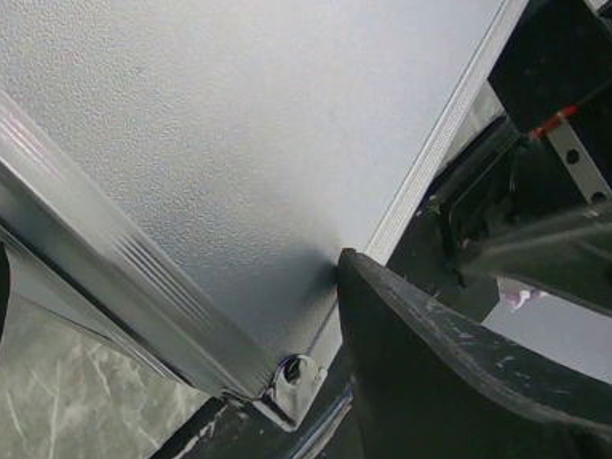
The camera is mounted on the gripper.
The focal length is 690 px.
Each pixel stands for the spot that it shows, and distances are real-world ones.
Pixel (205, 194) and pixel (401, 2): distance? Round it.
Somewhere around 7 centimetres.
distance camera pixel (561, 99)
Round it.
I'd say 29 centimetres.
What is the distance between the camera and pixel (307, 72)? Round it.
14 centimetres.
